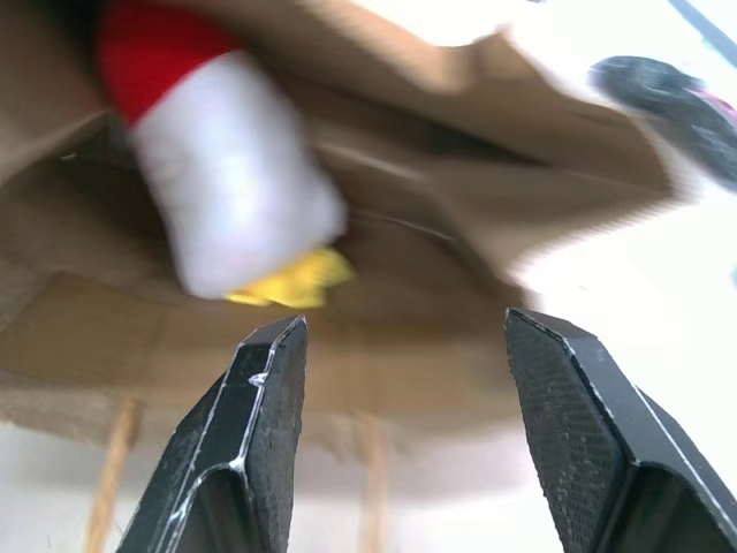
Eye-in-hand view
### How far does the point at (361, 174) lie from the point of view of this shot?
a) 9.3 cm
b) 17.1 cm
b

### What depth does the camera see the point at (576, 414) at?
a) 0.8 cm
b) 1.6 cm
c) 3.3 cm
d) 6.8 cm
d

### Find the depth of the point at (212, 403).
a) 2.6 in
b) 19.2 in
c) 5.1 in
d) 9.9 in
a

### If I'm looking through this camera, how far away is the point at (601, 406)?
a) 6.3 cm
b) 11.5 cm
a

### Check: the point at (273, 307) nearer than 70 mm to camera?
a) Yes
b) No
b

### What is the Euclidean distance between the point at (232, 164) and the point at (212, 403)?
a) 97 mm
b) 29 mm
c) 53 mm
a

